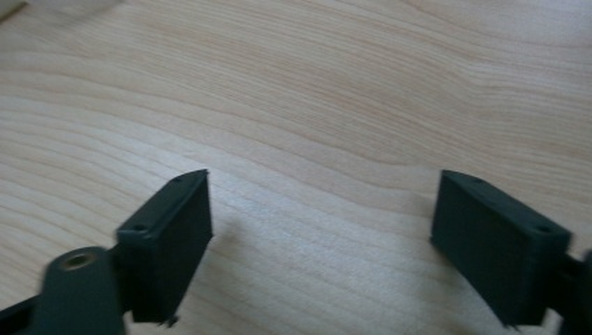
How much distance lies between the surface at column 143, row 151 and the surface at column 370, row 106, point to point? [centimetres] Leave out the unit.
9.8
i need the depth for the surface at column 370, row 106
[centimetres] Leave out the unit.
12.8
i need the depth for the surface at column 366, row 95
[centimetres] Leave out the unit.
13.1
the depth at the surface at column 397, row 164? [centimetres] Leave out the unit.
11.5
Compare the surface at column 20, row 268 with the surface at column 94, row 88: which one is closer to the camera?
surface at column 20, row 268
